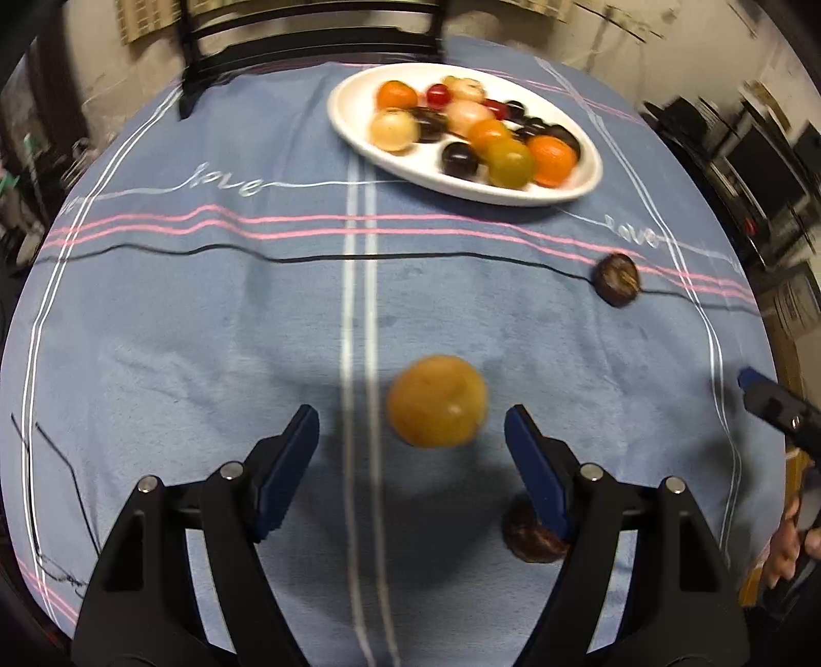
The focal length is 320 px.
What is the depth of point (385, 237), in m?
0.199
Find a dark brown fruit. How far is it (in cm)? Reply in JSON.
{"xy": [531, 536], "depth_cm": 11.7}
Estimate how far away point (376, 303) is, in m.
0.181
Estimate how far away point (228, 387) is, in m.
0.144
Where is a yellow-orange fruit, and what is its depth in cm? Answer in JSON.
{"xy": [436, 400], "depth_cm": 12.9}
